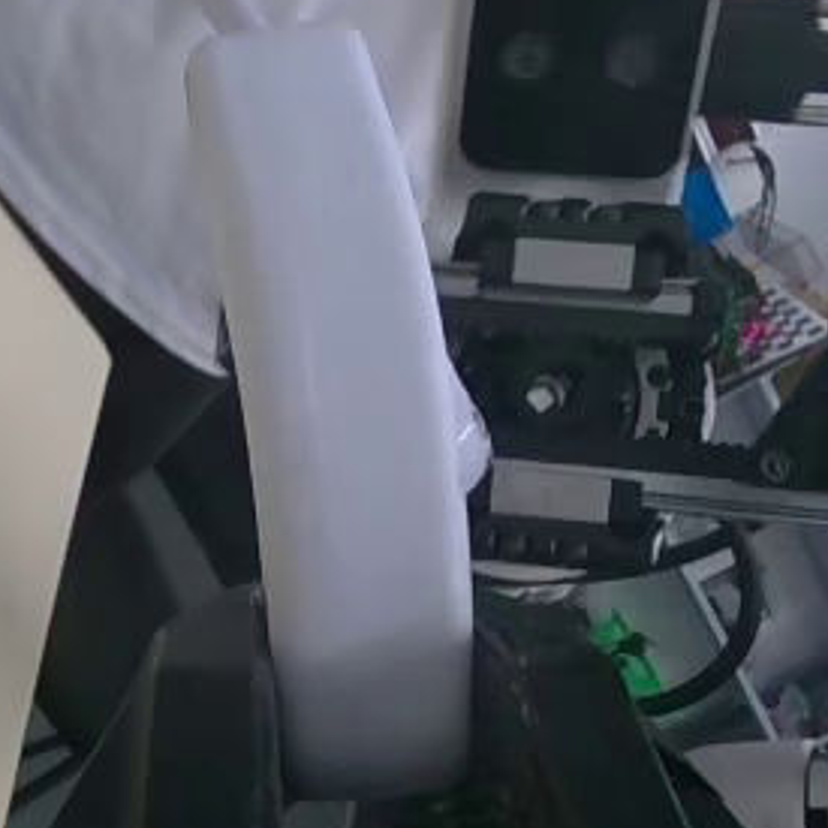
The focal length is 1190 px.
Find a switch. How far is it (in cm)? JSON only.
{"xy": [326, 483], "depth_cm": 8.3}
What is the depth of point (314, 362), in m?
0.085
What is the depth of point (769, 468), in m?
0.199
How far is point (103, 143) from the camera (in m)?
0.700
